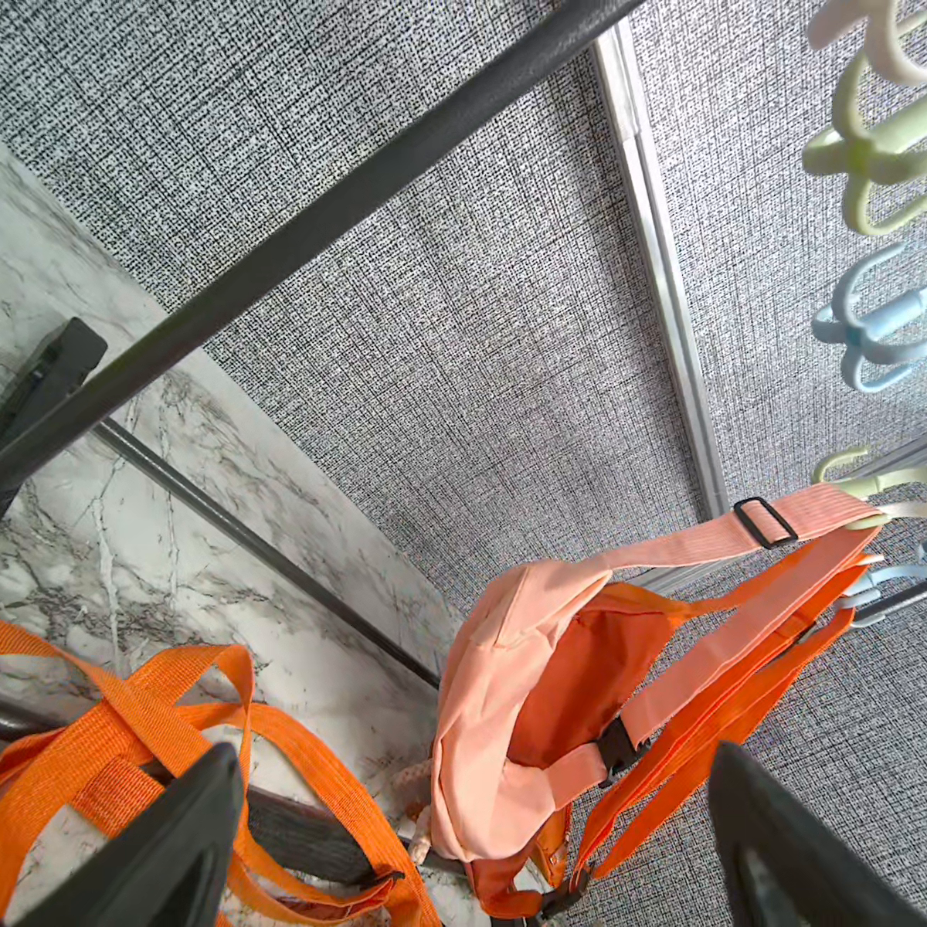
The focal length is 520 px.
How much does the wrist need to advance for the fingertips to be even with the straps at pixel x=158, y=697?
4.7 inches
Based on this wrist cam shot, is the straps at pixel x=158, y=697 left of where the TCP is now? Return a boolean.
true
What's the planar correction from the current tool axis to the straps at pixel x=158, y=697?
6.0 inches left, then 4.7 inches down
